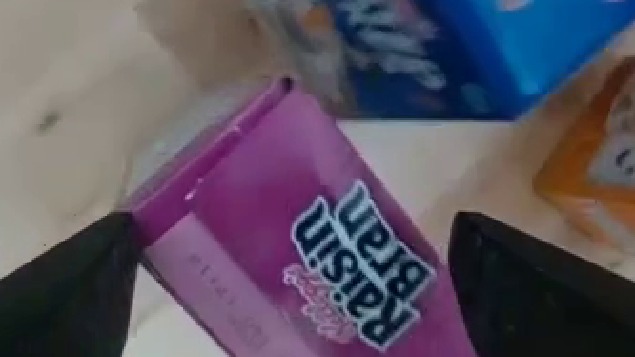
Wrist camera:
Gripper-to-purple cereal box at (309, 272) alignment offset, please. Measure in inches.
right by 0.1 in and down by 0.2 in
